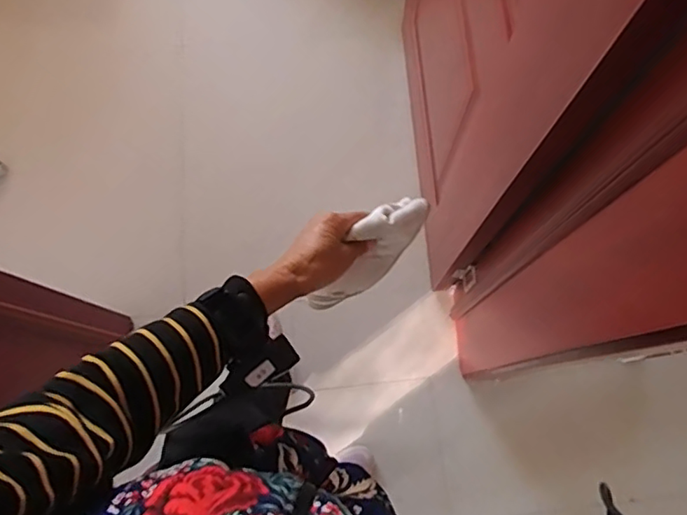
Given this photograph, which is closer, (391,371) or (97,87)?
(391,371)

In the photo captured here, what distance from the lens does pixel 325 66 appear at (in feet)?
5.74

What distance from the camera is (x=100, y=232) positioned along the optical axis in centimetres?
160.0

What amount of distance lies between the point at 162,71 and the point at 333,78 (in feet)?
1.69

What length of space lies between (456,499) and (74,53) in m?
1.96

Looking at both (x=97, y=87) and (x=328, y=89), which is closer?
(x=328, y=89)

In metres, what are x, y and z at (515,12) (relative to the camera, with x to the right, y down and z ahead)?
(0.207, -0.295, 0.642)

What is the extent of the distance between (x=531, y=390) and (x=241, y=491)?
1179mm

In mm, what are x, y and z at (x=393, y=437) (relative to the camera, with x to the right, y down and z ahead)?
(126, 445, 1409)

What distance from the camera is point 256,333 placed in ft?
1.61

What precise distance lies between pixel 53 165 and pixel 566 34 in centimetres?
148.6

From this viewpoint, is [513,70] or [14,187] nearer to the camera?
[513,70]

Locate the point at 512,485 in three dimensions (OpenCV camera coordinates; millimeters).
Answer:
(378, 506, 1257)

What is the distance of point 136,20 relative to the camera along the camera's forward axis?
2.07m

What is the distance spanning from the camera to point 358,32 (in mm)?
1723

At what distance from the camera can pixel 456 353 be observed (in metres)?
1.41

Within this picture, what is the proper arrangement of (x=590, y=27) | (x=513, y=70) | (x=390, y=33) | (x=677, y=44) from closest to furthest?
(x=677, y=44)
(x=590, y=27)
(x=513, y=70)
(x=390, y=33)

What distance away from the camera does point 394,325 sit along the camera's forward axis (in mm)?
1446

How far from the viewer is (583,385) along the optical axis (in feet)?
4.25

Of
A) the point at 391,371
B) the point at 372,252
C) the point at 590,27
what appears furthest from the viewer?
the point at 391,371

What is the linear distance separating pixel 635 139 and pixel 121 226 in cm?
144.0

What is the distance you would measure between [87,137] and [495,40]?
127.4 centimetres

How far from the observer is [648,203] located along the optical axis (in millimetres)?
497
